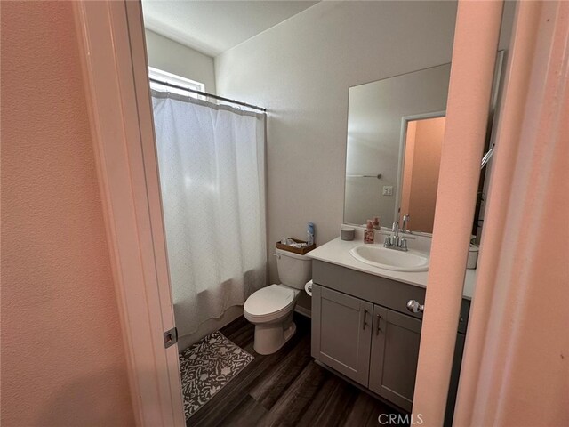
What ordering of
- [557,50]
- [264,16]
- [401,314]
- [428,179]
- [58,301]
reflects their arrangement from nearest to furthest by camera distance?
[557,50] < [58,301] < [401,314] < [428,179] < [264,16]

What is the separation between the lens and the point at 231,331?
2.15 m

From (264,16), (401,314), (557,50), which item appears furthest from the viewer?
(264,16)

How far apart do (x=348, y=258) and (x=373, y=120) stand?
3.26 feet

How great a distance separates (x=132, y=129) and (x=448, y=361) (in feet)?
2.46

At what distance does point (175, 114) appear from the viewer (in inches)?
67.3

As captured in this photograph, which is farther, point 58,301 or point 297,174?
point 297,174

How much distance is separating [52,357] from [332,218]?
5.66 ft

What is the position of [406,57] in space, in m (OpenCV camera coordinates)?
(0.77, -0.98, 1.50)

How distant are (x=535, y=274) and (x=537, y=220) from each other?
0.06 meters

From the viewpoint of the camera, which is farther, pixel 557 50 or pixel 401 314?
pixel 401 314

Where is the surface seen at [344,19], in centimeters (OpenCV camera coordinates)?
(42, -135, 166)

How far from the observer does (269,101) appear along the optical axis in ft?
7.18

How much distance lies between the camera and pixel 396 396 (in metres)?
1.32

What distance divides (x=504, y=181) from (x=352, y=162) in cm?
157

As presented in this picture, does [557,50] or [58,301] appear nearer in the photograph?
[557,50]

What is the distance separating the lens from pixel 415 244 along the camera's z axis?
62.7 inches

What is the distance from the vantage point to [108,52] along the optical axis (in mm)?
489

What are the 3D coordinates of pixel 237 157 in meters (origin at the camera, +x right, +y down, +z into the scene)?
(-0.41, -0.49, 2.10)

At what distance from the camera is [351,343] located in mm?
1468

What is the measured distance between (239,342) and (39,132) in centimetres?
198

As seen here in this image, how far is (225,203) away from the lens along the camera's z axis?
2059 millimetres

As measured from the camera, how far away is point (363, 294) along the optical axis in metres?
1.37
